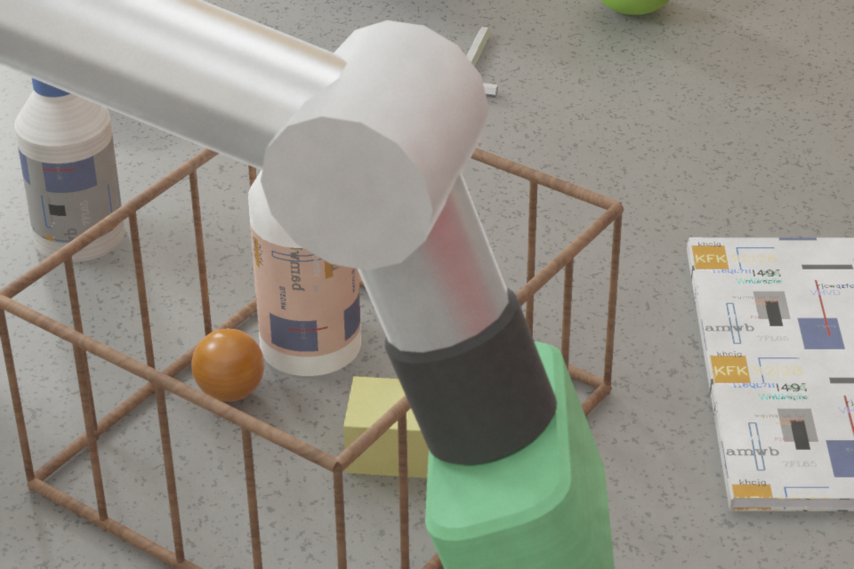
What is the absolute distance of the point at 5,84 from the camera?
1.41m

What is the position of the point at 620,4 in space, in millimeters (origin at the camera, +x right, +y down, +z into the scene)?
(149, -216, 1457)

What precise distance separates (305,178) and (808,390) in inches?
22.31

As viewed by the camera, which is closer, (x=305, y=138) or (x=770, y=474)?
(x=305, y=138)

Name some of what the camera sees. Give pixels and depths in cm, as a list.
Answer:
- ball (228, 364): 109.1 cm

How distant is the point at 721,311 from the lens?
1.17 m

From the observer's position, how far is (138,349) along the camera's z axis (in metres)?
1.16

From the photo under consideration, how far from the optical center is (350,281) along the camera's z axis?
1112mm

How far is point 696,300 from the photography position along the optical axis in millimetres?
1187

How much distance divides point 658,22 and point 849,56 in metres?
0.15

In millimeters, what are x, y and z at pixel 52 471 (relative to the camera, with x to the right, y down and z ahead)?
(-211, 105, 1065)

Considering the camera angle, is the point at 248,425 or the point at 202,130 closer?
the point at 202,130

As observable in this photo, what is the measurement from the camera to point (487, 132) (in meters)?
1.35

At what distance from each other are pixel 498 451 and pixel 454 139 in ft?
0.38

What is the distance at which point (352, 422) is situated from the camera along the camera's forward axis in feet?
3.44

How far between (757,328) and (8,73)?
610 millimetres

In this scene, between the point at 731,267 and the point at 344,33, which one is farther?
the point at 344,33

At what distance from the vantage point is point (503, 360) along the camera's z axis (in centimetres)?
65.3
